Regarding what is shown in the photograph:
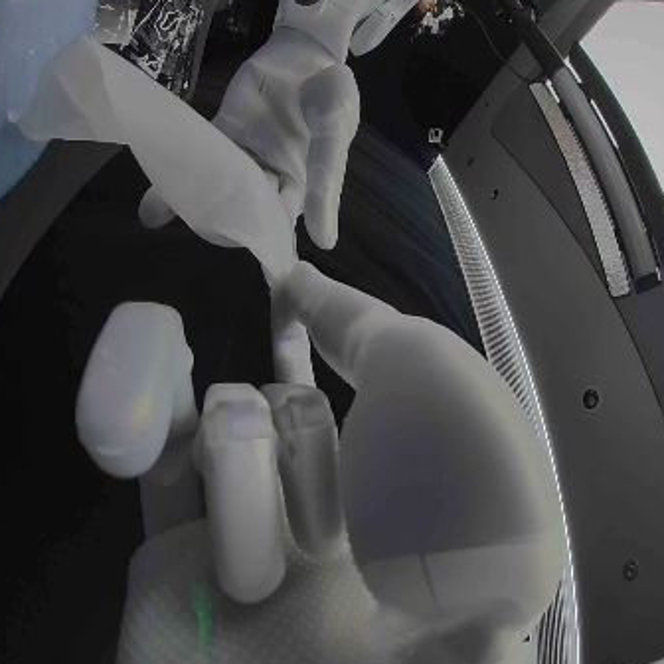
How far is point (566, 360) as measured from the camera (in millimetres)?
1029

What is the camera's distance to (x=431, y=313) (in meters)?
1.197

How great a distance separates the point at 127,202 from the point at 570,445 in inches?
76.92

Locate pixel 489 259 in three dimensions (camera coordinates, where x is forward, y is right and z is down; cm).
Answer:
(167.9, 111.4, -43.2)

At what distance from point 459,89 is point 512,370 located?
2388mm

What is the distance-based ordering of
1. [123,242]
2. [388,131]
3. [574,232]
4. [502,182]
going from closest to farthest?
[123,242] < [574,232] < [502,182] < [388,131]

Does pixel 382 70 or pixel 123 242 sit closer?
pixel 123 242

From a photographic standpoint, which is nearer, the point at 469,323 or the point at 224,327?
the point at 224,327

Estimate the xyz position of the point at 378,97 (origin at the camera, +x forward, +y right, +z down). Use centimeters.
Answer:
(230.2, 44.2, -191.0)

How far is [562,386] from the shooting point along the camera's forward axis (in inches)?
39.99

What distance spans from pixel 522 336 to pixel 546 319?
16.6 centimetres

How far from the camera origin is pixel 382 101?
2328 millimetres

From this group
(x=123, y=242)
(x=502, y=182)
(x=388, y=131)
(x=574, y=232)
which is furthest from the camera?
(x=388, y=131)

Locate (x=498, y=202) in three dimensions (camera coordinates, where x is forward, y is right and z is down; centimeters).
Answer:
(170.3, 125.3, -81.6)

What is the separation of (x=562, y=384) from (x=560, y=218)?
2.726 ft

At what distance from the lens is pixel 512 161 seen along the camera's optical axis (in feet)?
5.377

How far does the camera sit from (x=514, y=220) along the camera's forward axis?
153.8 cm

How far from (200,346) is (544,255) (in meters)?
1.784

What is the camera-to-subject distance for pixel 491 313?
1.466m

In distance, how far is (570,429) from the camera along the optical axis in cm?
91.9

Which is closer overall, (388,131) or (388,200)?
(388,200)

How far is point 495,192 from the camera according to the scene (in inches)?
69.35

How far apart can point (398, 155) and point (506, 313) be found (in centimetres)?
156.5
